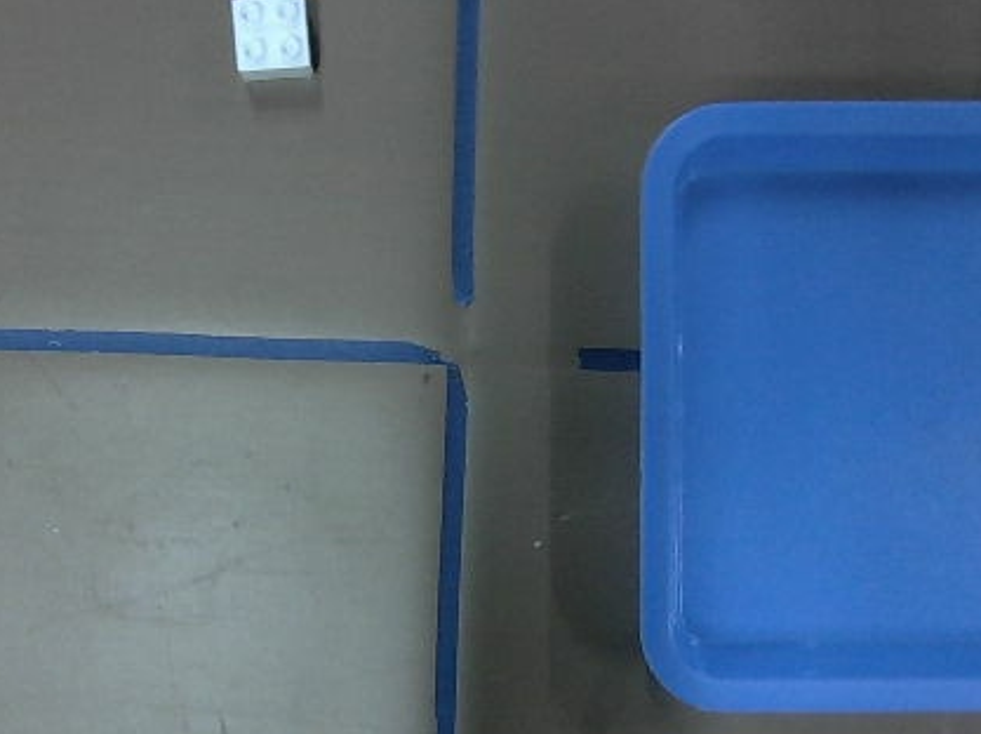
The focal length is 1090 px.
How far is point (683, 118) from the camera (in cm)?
47.1
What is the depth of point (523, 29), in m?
0.501
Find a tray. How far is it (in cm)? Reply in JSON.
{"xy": [899, 295], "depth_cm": 50.5}
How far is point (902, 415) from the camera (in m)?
0.509
